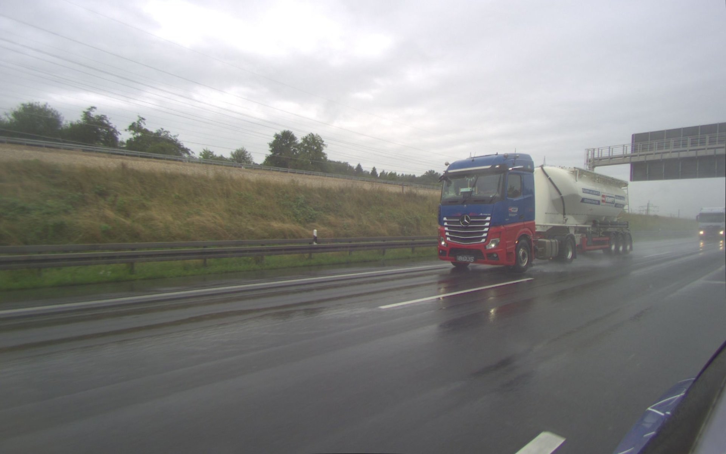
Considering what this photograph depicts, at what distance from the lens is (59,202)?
13.3 meters

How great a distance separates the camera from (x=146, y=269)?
1050cm

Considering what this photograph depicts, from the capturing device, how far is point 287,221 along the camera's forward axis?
1823 cm

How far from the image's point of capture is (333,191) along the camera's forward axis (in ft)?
82.2

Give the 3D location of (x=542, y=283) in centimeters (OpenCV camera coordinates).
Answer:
(458, 147, 935)

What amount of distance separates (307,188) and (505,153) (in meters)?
14.0

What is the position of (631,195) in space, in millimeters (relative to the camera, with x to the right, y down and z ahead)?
(14211, -1372, 19498)

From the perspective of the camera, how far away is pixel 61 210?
42.4 ft

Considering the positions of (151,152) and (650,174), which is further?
(151,152)

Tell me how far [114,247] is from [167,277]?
1573 mm

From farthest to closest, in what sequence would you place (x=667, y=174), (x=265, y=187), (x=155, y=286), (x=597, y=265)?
(x=667, y=174), (x=265, y=187), (x=597, y=265), (x=155, y=286)

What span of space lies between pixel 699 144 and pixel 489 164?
34.8m

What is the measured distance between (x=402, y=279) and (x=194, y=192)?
12254mm

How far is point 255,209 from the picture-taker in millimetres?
18241

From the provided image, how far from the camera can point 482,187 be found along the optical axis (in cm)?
1187

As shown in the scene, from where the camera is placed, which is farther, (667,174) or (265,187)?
(667,174)

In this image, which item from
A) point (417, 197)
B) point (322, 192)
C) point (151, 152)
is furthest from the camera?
point (151, 152)

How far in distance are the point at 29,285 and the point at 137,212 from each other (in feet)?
20.4

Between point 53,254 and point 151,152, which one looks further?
point 151,152

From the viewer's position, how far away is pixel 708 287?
8814 millimetres

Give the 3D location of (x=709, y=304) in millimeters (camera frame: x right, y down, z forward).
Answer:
(6442, 1451, 6888)

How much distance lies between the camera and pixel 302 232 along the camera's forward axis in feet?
57.6

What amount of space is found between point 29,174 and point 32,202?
2.69 meters
